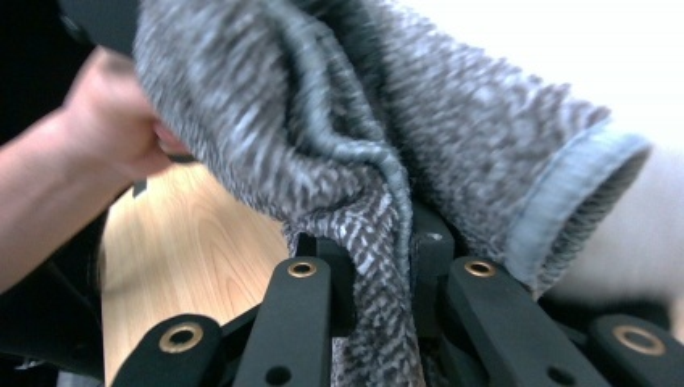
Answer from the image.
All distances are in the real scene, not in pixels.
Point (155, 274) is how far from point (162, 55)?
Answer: 300 millimeters
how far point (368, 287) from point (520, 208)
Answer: 35 millimeters
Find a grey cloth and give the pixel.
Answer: (339, 121)
